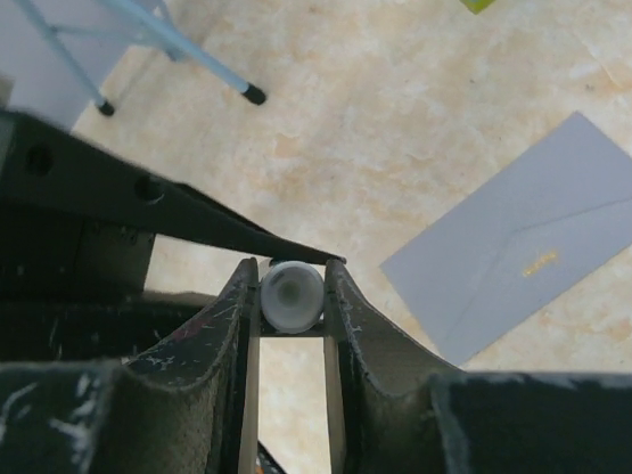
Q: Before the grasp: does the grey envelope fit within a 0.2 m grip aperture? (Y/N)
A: Y
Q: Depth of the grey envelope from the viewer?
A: about 0.409 m
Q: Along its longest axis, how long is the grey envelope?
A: about 0.221 m
